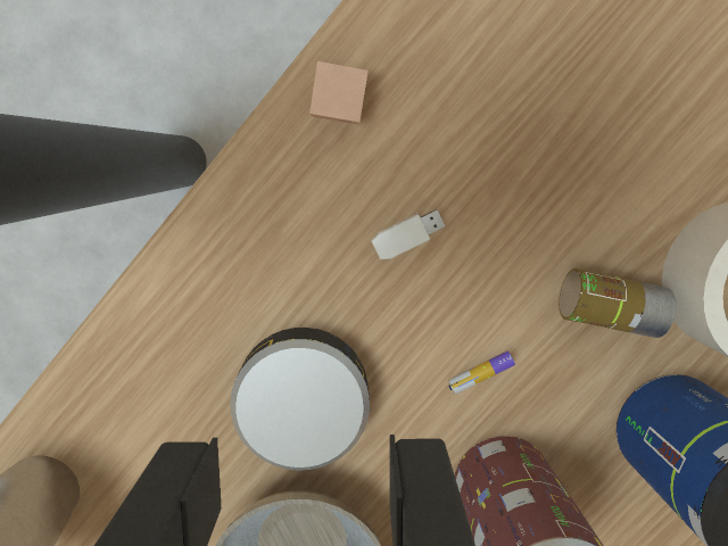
> Need depth of the battery near (481, 372) from the camera. Report lengths in centimetres. A rough figure will do.
40 cm
> The block near (338, 92): more than 83 cm from the lens or not? True or false?
false
> How far away from the viewer does the surface at (109, 254) sit? Report lengths in centimetres. A rough figure will do.
112 cm
> Which has the larger distance to the camera, the can near (300, 399) or the surface at (64, 307)?
the surface at (64, 307)
